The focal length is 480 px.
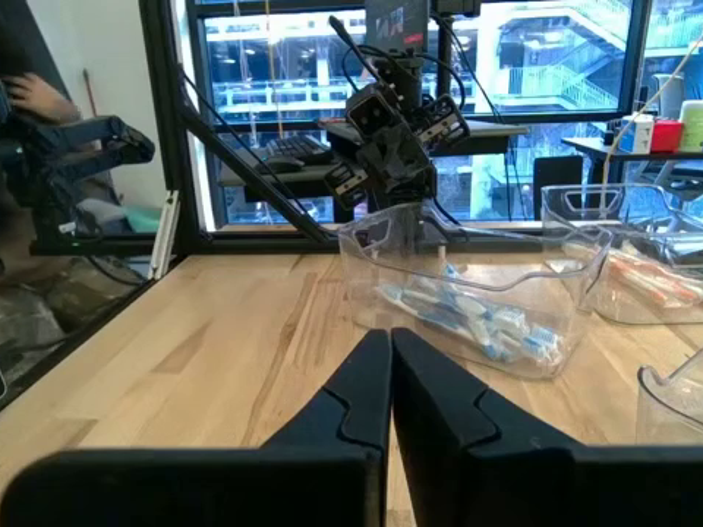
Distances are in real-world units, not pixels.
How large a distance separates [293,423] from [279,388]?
0.37 metres

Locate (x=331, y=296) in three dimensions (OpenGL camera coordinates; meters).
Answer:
(-0.025, -0.042, -0.602)

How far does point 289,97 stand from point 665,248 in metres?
3.20

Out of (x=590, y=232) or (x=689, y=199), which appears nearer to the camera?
(x=590, y=232)

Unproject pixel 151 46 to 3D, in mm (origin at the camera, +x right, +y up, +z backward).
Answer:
(-289, 314, -680)

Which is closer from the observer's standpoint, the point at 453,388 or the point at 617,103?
the point at 453,388

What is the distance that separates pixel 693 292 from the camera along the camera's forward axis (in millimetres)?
545

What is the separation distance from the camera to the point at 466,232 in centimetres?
77.7

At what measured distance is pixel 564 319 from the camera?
0.45m

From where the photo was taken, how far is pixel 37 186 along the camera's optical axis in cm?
76.1

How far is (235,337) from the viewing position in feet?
1.67

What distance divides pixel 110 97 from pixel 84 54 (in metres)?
0.31

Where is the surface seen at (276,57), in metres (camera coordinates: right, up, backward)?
(-0.544, 1.487, -3.416)

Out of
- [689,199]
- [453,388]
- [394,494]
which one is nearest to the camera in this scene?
[453,388]

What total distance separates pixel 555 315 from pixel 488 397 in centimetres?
42.2

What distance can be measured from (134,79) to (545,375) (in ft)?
11.55

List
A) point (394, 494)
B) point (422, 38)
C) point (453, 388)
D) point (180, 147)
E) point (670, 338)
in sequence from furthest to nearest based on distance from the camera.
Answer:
point (422, 38), point (180, 147), point (670, 338), point (394, 494), point (453, 388)

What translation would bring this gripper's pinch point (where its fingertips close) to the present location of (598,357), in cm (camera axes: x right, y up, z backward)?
(22.3, -7.1, -33.7)

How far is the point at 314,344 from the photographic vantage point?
1.611 ft

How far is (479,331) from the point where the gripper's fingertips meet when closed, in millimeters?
368

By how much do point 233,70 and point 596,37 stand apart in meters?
2.61

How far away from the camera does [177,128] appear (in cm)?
71.6

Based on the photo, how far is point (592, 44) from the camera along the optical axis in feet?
10.99

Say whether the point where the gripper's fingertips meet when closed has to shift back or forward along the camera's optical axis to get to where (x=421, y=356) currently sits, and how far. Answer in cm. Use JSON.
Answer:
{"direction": "back", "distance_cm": 2.2}

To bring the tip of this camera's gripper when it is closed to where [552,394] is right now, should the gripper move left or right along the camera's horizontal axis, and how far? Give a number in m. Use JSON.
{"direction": "right", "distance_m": 0.159}

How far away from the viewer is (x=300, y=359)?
0.46 m

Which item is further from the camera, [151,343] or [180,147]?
[180,147]
